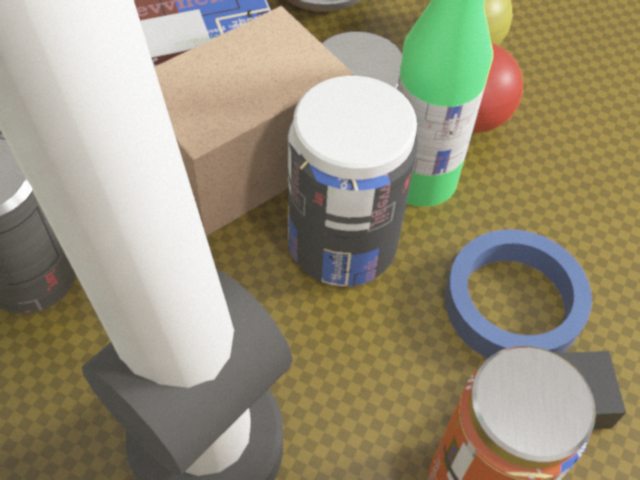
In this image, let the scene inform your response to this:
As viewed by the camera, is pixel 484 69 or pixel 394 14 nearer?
pixel 484 69

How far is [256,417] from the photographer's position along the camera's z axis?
0.508 metres

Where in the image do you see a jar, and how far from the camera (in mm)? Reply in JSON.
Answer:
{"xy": [349, 178], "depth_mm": 495}

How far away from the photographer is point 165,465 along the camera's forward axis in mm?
422

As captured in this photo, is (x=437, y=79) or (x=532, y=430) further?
(x=437, y=79)

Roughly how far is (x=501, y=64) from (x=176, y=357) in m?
0.393

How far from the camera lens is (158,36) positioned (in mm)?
658

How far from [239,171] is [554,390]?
0.927 feet

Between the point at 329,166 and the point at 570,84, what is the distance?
334mm

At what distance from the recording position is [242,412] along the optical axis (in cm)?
42.2

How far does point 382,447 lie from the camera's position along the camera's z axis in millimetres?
536

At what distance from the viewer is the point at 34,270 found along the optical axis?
541 millimetres

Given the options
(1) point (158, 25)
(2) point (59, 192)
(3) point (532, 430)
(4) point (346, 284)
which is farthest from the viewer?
(1) point (158, 25)

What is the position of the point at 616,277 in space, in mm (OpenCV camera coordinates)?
(224, 28, 615)

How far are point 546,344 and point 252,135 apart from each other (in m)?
0.248

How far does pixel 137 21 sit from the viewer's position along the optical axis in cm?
26.4

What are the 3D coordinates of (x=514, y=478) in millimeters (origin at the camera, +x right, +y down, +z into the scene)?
(97, 119, 406)

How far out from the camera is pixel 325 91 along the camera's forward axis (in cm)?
51.8
